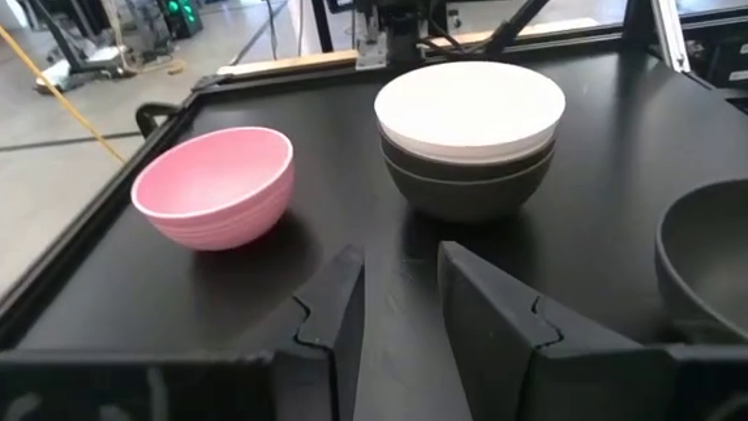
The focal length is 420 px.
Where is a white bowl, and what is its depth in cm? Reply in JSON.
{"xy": [472, 112], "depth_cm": 36.8}
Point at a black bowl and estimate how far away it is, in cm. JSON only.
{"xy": [458, 201], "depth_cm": 33.5}
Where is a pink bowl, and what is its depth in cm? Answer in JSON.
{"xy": [211, 190], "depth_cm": 45.7}
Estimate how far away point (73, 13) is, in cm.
445.3
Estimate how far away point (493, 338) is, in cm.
7.2
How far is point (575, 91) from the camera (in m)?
0.57
